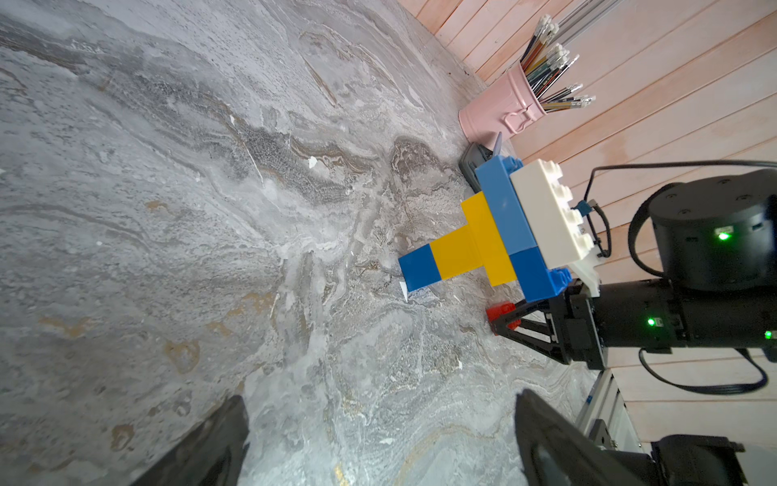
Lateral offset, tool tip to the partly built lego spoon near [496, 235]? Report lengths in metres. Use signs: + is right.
0.078
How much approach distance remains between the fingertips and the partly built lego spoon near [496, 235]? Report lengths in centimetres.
10.5
